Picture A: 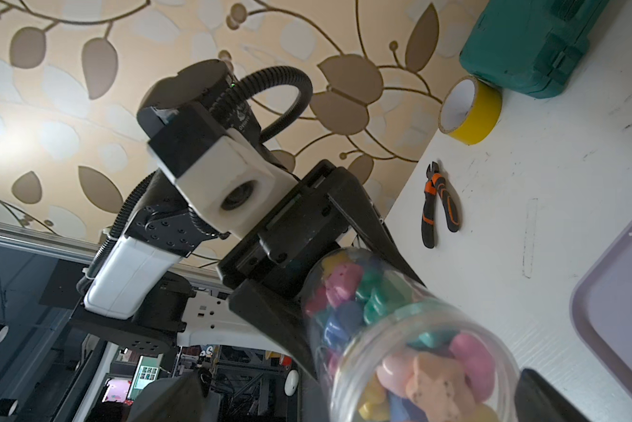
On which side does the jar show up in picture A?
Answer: Right.
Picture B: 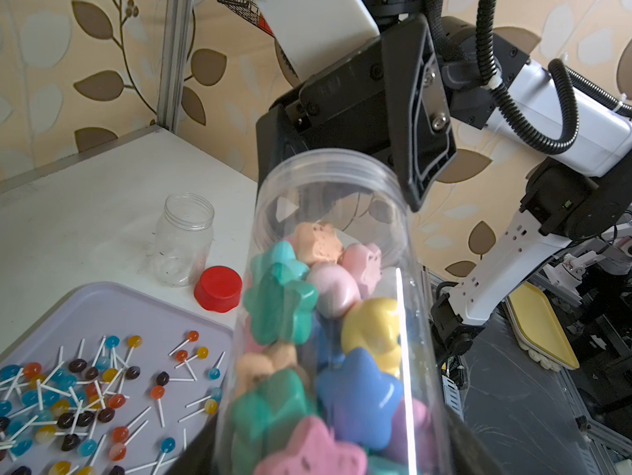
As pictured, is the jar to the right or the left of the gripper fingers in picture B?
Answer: Left.
